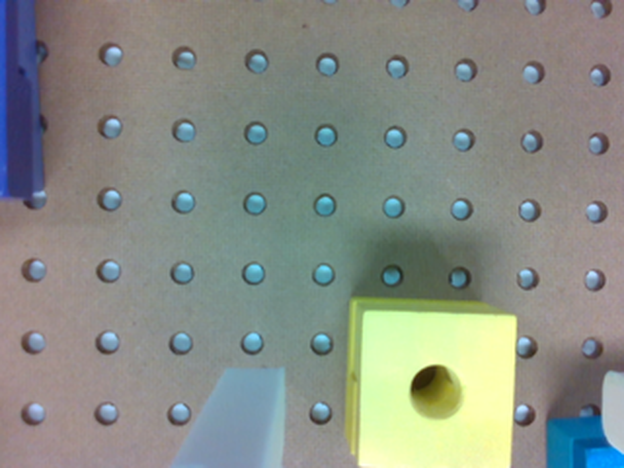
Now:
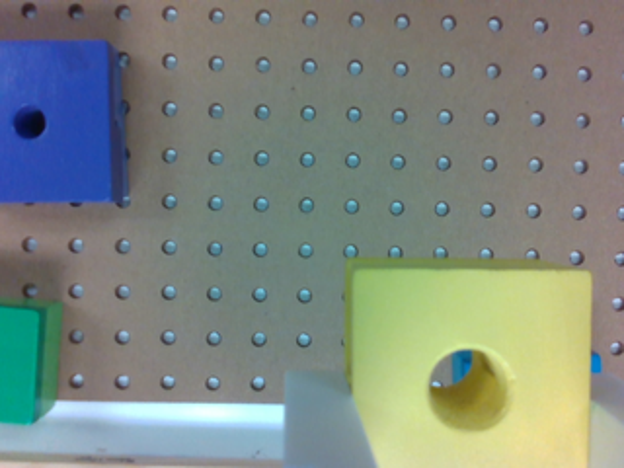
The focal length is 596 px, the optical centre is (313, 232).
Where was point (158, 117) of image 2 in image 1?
[93, 68]
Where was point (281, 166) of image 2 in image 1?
[286, 145]
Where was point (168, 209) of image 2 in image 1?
[108, 211]
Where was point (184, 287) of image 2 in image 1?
[132, 334]
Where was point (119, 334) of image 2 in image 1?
[29, 409]
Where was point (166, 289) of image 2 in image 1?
[104, 338]
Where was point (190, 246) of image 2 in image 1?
[142, 269]
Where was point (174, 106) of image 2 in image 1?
[118, 51]
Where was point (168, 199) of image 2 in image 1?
[108, 196]
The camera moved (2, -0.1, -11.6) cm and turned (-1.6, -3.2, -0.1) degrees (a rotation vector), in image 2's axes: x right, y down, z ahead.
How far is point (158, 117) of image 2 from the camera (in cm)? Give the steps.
In image 1: (93, 68)
Lens distortion: small
Without the rotation = (93, 68) rotated by (1.6, 3.2, 0.1) degrees = (129, 53)
Disparity in y = 53 - 117 = -64 px
Pixels from centre = 53 - 232 = -179 px
Depth = (focal length * move down - pixels from centre * move ahead) / disparity = (596 * (-0.1) - (-179) * (-11.6)) / (-64) = (-59.6 - 2076.4) / (-64) = -2136 / (-64) = 33.4 cm
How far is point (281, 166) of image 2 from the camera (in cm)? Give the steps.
In image 1: (286, 145)
Lens distortion: small
Without the rotation = (286, 145) rotated by (1.6, 3.2, 0.1) degrees = (319, 128)
Disparity in x = 319 - 281 = 38 px
Pixels from centre = 319 - 313 = 6 px
Depth = (focal length * move right - pixels from centre * move ahead) / disparity = (596 * 2 - 6 * (-11.6)) / 38 = (1192 - (-69.6)) / 38 = 1261.6 / 38 = 33.2 cm
